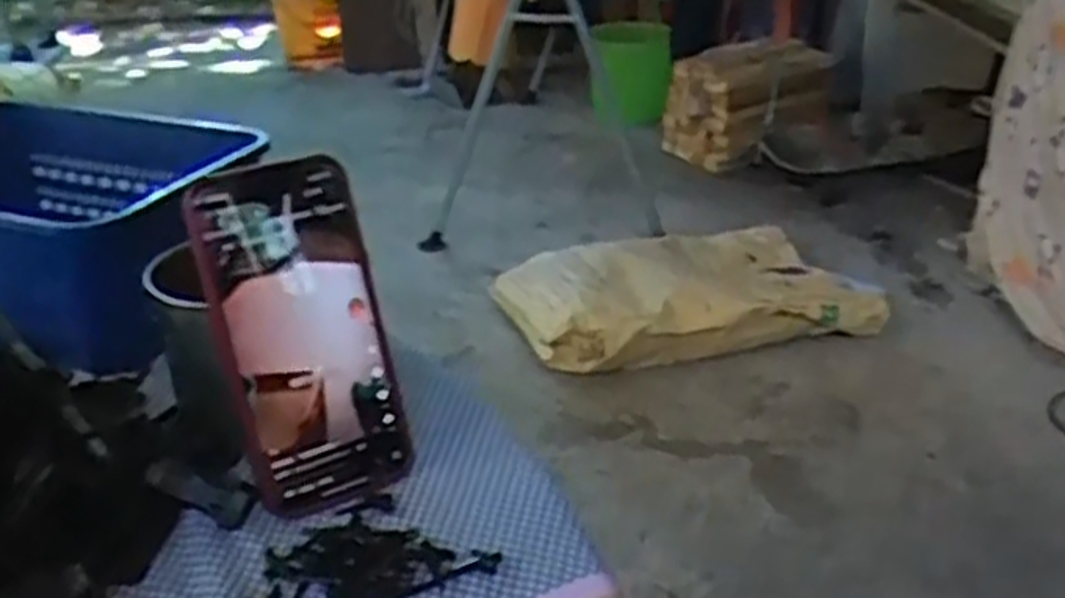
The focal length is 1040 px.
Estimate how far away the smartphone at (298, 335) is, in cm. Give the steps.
Opposite edges: (257, 165), (344, 501)
Actual size across the line of sight ≈ 16.2 cm
Size in the image = sqrt((344 - 257)^2 + (501 - 165)^2) = 347 px
Depth = focal length * actual size / size in the image = 1040 * 16.2 / 347 = 48.6 cm
